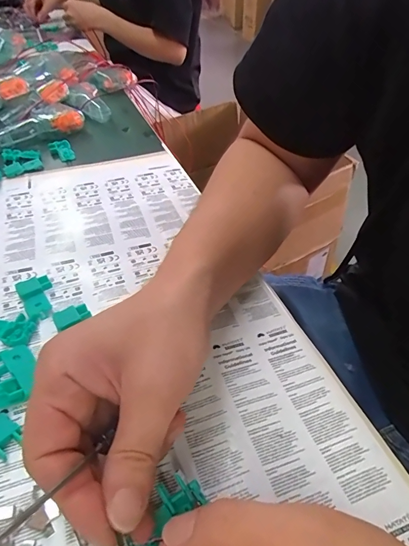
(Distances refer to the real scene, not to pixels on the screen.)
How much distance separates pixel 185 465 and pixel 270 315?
0.125m

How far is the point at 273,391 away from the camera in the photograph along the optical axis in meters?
0.241

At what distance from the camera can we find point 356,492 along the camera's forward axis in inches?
7.79

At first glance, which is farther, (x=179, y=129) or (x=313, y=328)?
(x=179, y=129)

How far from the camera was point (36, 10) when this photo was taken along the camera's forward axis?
1152 mm

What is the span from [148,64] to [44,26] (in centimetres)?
33.4

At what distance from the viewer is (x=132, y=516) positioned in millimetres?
150

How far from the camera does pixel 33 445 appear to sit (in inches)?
6.28

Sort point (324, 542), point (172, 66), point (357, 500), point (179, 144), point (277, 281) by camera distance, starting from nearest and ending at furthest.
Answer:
point (324, 542)
point (357, 500)
point (277, 281)
point (179, 144)
point (172, 66)

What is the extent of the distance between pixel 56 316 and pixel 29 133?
13.43 inches

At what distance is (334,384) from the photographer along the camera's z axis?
0.803ft

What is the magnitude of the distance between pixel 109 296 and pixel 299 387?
0.161 meters

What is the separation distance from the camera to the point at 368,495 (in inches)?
7.74

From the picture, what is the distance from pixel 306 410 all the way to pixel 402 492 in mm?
62

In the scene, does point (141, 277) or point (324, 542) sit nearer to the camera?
point (324, 542)

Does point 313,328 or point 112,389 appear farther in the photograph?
point 313,328

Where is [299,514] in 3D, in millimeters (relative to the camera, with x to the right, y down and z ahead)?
(35, 89, 137)

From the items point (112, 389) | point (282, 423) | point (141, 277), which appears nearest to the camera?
point (112, 389)

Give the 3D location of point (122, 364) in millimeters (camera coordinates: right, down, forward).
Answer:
(-38, 42, 172)

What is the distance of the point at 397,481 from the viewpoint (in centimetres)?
20.2

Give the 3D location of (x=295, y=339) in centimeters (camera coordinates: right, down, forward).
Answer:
(6.7, 4.8, 27.2)

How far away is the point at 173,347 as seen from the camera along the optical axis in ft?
0.573

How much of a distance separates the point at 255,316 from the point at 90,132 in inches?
15.70
